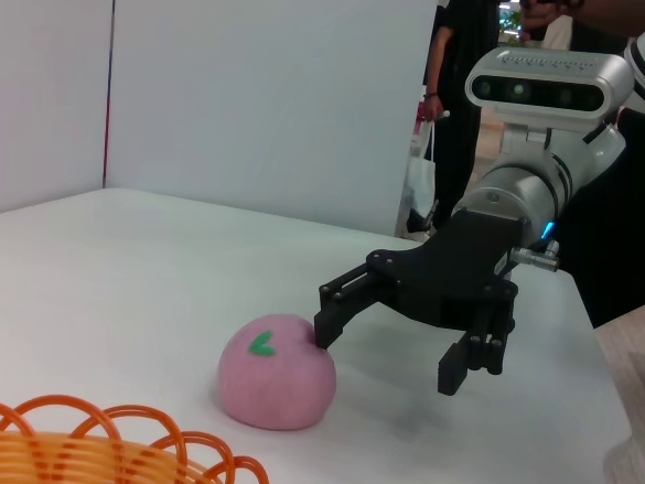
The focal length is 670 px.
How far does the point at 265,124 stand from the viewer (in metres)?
0.813

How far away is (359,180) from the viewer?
0.805 m

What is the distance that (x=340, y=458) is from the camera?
0.345m

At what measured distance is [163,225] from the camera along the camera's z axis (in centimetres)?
74.3

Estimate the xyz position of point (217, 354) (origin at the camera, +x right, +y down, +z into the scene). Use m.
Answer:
(-0.070, 0.075, 0.446)

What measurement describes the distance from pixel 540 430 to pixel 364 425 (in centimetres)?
10.5

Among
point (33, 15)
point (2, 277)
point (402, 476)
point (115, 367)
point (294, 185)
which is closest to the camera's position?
point (402, 476)

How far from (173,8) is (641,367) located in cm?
130.3

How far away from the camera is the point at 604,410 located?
16.94 inches

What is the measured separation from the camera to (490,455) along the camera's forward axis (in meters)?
0.363

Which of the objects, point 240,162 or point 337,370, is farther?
point 240,162

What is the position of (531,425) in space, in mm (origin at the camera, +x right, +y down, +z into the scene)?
(123, 108, 401)

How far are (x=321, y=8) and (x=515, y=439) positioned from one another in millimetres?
540

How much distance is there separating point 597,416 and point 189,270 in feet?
1.158

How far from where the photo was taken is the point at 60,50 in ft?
2.349

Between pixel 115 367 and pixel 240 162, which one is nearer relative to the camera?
pixel 115 367

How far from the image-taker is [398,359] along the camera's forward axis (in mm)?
467

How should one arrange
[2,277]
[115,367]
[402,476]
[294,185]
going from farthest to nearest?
[294,185], [2,277], [115,367], [402,476]

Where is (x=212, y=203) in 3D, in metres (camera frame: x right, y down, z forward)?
(-0.142, -0.050, 0.862)

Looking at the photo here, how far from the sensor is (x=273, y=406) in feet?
1.138

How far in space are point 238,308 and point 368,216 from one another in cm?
32.5

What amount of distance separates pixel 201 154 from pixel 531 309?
448 mm

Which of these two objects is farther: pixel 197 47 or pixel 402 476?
pixel 197 47
